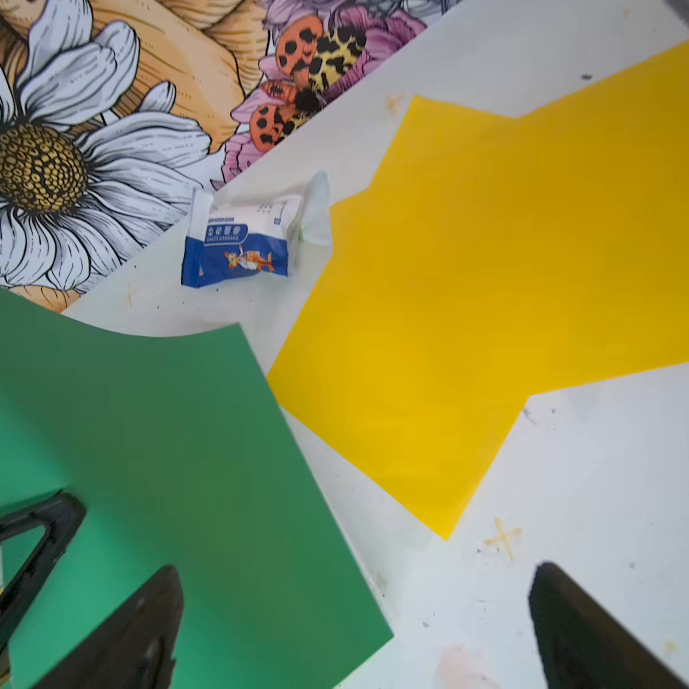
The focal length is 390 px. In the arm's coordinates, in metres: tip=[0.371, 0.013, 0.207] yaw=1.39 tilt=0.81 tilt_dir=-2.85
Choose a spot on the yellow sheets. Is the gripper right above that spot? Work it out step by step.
Yellow sheets: pixel (560, 268)
Spot straight below the gripper: (481, 503)
Error right in the picture ≈ 0.066 m
Error up in the picture ≈ 0.153 m
Picture right, in the arm's axes = (cos(yaw), sin(yaw)) = (cos(1.39), sin(1.39)) = (0.180, 0.984)
Picture up, in the arm's axes = (-sin(yaw), cos(yaw)) = (-0.984, 0.180)
Move = error right × picture right + error up × picture up = 0.066 × (0.180, 0.984) + 0.153 × (-0.984, 0.180) = (-0.139, 0.092) m
Goal = tip + move = (0.371, 0.013) + (-0.139, 0.092) = (0.232, 0.105) m
Length of the move = √((-0.139)² + 0.092²) = 0.167 m
Lined up (within 0.02 m)? 0.167 ≥ 0.02, so no
